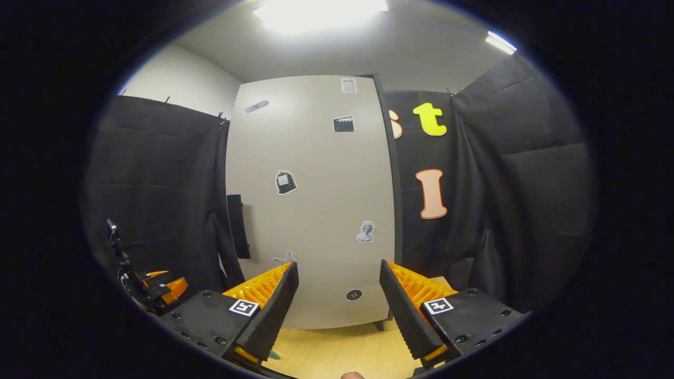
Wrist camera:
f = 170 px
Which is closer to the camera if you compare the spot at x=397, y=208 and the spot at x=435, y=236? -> The spot at x=397, y=208 is closer to the camera.
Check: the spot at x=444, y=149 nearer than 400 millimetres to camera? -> No
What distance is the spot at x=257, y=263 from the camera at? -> Depth: 296 millimetres.
